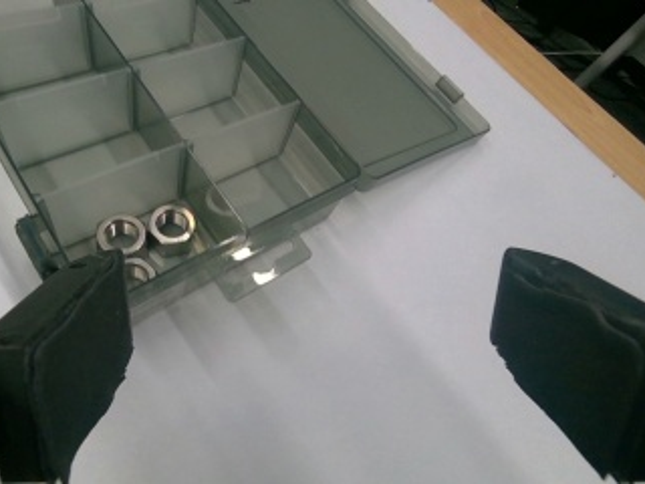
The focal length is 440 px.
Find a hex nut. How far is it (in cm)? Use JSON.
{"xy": [172, 218], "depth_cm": 20.9}
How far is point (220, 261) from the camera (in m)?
0.17
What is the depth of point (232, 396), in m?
0.18
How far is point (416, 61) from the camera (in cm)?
30.4
